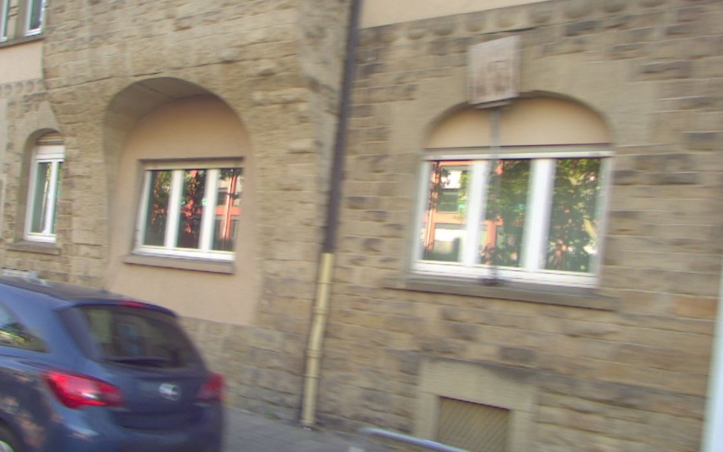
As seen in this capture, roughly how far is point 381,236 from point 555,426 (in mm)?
2691

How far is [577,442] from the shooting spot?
6.27m

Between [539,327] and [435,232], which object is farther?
[435,232]

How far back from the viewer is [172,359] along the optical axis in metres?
4.27

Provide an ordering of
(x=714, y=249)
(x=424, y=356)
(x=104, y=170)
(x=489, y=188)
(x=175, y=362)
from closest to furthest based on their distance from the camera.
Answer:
(x=175, y=362) < (x=714, y=249) < (x=424, y=356) < (x=489, y=188) < (x=104, y=170)

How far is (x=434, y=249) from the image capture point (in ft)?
26.0

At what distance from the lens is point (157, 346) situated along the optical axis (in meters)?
4.20

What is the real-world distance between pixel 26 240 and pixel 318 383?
22.3 feet

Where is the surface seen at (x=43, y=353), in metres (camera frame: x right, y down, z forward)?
(-1.95, 0.74, 3.73)

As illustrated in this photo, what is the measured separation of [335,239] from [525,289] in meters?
2.25

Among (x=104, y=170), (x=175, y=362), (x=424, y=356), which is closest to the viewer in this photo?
(x=175, y=362)

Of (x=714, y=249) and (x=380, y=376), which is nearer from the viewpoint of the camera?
(x=714, y=249)

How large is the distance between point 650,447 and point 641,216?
2.01 metres

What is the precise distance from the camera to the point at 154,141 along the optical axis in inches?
365

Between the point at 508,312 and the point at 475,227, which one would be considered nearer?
the point at 508,312

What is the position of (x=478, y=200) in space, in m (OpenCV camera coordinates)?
(1.25, -0.25, 7.43)

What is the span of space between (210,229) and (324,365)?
8.42 feet

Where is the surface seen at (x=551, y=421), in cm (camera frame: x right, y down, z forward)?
(182, 182, 639)

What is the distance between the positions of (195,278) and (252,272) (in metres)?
0.93

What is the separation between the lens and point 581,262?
7.17m

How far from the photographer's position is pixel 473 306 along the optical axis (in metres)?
6.98

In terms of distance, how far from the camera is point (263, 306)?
7.97 m

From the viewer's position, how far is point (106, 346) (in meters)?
3.83
